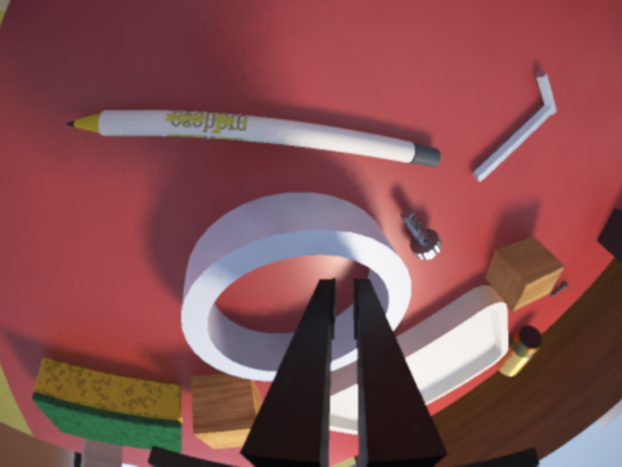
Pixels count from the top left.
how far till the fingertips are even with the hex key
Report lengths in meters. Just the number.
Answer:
0.038
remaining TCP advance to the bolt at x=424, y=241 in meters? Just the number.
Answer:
0.021
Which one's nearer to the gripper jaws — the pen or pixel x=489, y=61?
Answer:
pen
